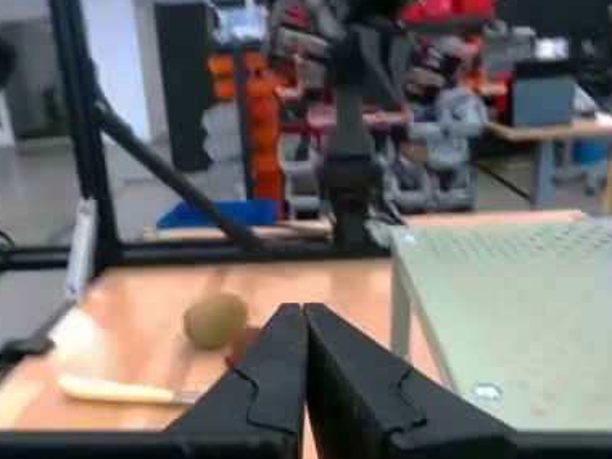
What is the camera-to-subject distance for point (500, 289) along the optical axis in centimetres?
29.7

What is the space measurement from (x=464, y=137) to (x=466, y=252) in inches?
79.39

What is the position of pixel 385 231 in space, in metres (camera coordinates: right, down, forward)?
(0.110, 0.002, 0.752)

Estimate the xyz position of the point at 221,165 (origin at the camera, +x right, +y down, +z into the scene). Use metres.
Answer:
(-0.470, -0.354, 2.824)

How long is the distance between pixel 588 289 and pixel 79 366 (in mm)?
446

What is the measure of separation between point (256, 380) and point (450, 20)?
2.348m

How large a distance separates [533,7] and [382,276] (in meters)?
4.383

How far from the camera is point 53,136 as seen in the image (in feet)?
15.386

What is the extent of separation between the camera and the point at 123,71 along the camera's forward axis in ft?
15.404

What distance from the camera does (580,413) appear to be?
7.64 inches

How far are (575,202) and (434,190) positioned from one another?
1765mm

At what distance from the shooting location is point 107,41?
463.3 cm

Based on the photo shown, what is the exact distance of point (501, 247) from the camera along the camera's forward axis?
357 millimetres

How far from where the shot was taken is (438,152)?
2290mm

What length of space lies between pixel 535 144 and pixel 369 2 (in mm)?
2365

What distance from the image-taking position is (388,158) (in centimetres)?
234.6

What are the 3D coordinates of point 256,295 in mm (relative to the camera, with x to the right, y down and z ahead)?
(-63, 82, 646)

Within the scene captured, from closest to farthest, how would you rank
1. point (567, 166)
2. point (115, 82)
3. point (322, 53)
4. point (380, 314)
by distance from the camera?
1. point (322, 53)
2. point (380, 314)
3. point (567, 166)
4. point (115, 82)

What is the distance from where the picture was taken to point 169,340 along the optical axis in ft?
1.794

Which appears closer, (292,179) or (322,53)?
(322,53)

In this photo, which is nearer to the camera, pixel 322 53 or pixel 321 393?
pixel 321 393

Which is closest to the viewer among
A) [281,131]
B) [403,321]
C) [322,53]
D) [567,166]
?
[403,321]
